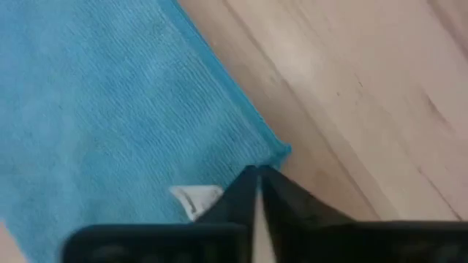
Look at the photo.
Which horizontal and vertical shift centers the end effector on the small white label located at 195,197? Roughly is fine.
3 cm to the left; 2 cm down
